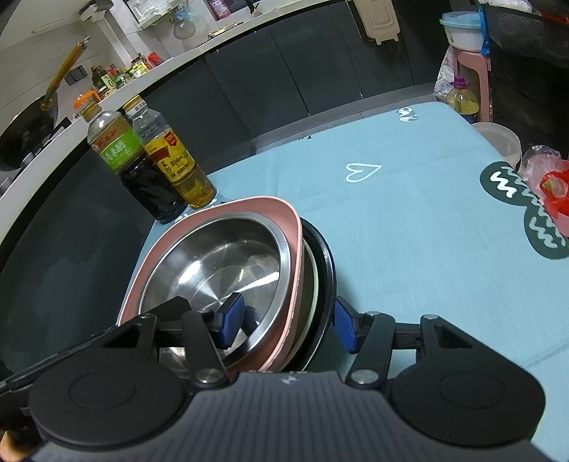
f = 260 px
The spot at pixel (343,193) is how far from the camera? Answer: 30.8 cm
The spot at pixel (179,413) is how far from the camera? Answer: 4.3 cm
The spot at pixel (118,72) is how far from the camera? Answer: 101.2 cm
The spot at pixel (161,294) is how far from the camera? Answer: 17.8 cm
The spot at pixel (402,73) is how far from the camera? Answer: 117.3 cm
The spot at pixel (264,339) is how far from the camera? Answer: 11.5 cm
